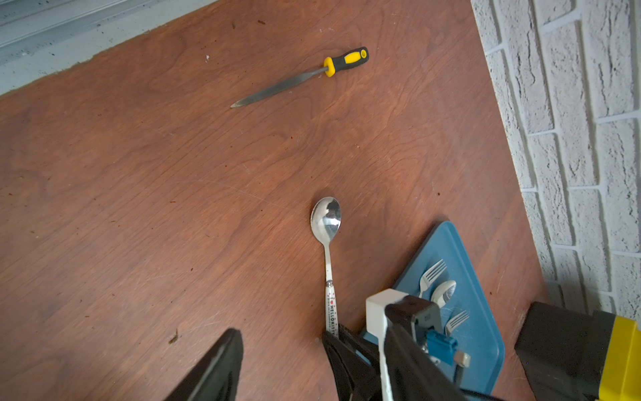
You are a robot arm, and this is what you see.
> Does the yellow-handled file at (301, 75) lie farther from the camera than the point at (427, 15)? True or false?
False.
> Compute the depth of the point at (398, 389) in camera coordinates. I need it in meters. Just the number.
0.082
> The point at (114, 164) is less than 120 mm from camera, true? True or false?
False.
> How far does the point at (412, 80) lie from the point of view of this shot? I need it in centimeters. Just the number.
33.3
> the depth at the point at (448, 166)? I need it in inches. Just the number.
15.2
